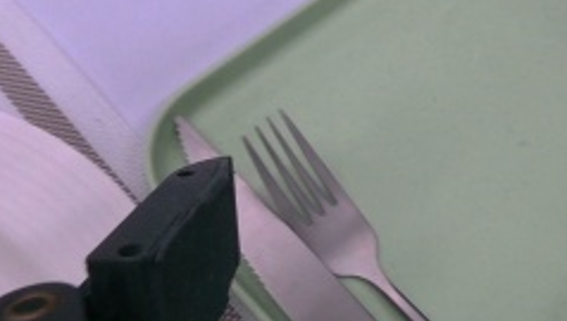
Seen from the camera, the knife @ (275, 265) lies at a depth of 18.5 cm.
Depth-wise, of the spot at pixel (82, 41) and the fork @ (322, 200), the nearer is the fork @ (322, 200).
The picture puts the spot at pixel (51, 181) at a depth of 16.8 cm.
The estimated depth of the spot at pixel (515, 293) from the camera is 18.1 cm.
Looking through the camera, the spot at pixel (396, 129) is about 20.7 cm away.
